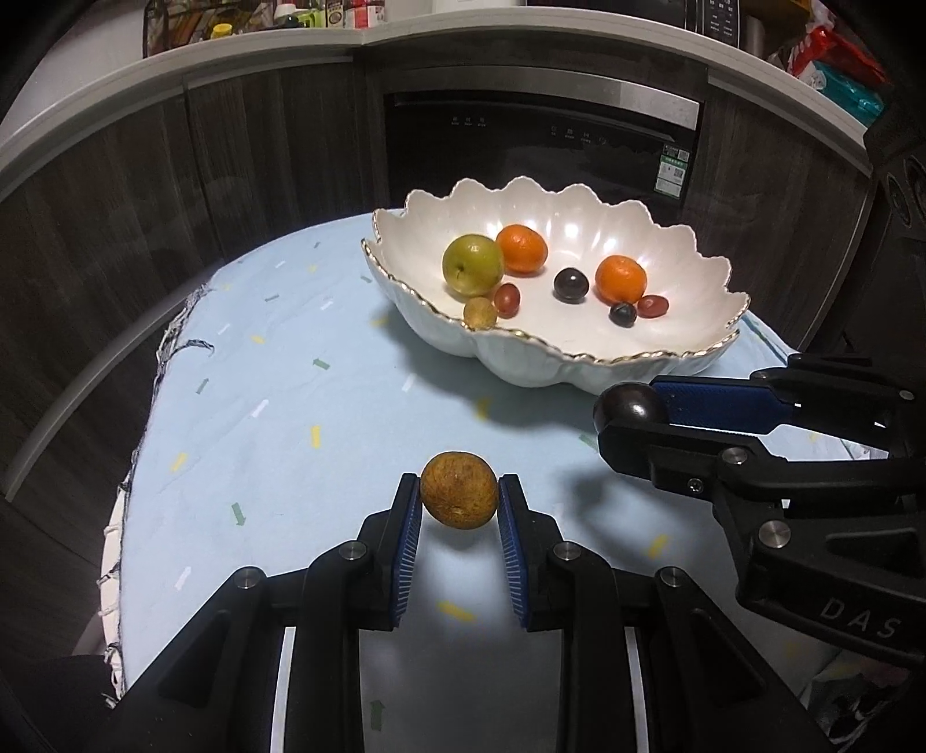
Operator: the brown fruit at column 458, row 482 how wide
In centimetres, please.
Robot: About 2.5 centimetres across.
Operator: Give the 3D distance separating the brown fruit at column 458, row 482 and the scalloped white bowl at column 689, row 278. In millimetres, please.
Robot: 274 millimetres
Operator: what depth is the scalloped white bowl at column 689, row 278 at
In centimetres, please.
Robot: Its depth is about 24.6 centimetres.
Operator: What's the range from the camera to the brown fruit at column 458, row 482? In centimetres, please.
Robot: It's 10.8 centimetres away.
